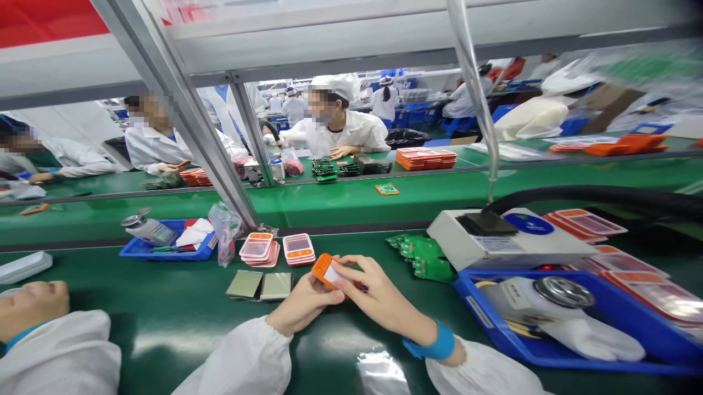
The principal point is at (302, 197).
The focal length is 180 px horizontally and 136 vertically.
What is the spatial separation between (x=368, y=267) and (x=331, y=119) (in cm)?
84.2

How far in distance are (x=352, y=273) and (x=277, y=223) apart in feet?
2.366

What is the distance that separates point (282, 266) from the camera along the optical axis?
41.4 cm

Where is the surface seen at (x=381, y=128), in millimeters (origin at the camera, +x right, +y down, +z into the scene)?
(409, -478, 914)

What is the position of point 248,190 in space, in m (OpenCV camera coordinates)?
(-0.260, -0.046, 0.836)

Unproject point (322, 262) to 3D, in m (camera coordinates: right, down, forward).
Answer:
(0.033, 0.142, 0.293)

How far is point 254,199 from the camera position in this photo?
0.859 meters

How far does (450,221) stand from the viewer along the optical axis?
0.355m

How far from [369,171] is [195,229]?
2.299 ft

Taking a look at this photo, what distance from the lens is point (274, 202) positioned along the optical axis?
0.858 metres

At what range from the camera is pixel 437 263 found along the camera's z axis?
0.366m

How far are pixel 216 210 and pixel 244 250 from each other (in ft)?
0.447

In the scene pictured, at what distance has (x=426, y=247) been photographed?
389 millimetres

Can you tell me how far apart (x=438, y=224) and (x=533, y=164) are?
2.500ft

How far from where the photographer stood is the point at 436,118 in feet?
13.329

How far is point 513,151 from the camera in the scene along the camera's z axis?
84.6 cm

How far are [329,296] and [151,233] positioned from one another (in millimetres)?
468

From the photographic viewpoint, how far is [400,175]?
31.09 inches
